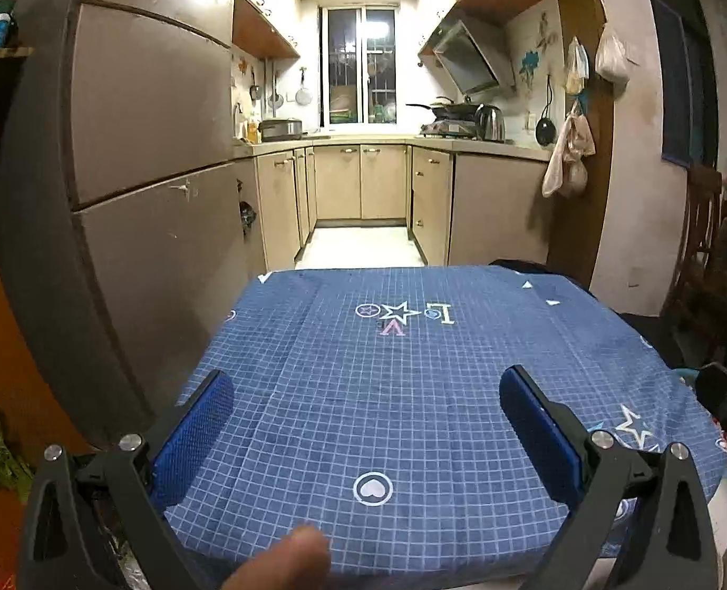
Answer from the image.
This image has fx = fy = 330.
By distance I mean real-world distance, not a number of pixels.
Checking: how far is the spot at pixel (412, 259) from the spot at pixel (423, 141)? Reply in plain English.

Roughly 80.1 centimetres in a straight line.

Tell me if the table at (418, 384) is beyond 20 centimetres from the camera. Yes or no?

yes

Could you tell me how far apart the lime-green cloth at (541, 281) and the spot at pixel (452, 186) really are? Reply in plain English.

I can't tell, because I don't see any lime-green cloth.

Estimate how far the spot at pixel (182, 169) lies from the spot at pixel (150, 62) in the physical scene. Reply in plain English.

~25.2 centimetres

